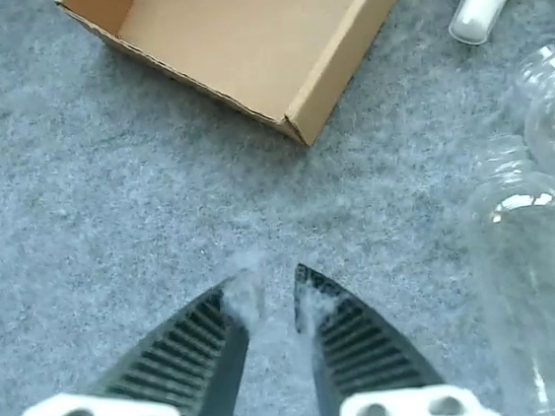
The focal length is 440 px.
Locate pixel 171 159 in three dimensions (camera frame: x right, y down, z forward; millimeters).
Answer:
(-57, -26, 237)

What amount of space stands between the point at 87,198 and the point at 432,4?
0.204 m

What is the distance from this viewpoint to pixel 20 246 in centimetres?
26.1

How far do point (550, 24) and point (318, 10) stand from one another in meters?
0.102

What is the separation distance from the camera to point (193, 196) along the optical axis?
0.233 m

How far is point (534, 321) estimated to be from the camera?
184 millimetres

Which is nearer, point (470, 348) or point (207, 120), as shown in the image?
point (470, 348)

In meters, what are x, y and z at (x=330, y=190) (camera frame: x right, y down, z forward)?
(0.025, -0.008, 0.210)

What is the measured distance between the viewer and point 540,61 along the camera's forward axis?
19.1 centimetres

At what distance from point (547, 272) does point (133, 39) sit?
0.769 ft

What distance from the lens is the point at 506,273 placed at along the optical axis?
0.617 feet

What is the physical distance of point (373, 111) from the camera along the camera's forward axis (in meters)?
0.209

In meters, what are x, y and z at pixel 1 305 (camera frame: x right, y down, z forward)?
(-0.162, 0.057, 0.261)

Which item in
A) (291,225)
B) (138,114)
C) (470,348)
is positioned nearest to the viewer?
(470,348)

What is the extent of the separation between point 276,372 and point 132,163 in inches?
5.25

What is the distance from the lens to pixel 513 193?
19.0 cm

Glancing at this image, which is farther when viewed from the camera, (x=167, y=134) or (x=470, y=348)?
(x=167, y=134)

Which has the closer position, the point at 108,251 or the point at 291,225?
the point at 291,225

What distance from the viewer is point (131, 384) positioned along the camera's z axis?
0.086 meters

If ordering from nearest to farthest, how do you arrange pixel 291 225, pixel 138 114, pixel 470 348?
pixel 470 348
pixel 291 225
pixel 138 114

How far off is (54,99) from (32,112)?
0.058 feet

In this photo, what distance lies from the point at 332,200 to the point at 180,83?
0.340ft

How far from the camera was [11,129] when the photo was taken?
270 mm
